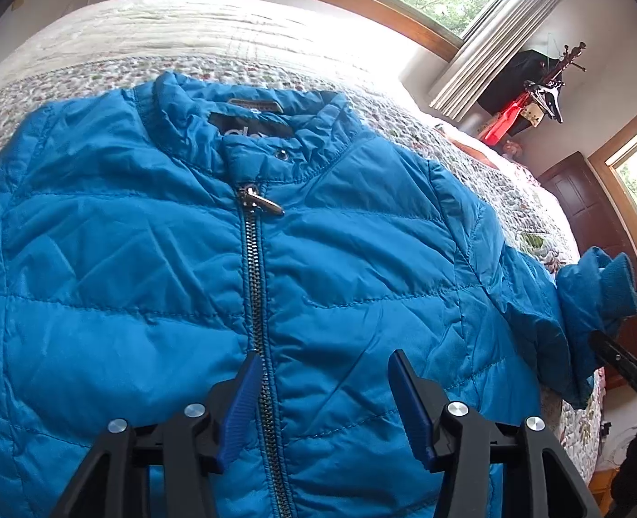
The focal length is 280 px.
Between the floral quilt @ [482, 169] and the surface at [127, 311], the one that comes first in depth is the surface at [127, 311].
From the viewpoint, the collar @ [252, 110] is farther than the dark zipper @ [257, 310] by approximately 76 mm.
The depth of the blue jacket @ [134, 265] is 111 mm.
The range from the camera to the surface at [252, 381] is 97 mm.
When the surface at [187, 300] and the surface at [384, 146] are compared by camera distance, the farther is the surface at [384, 146].
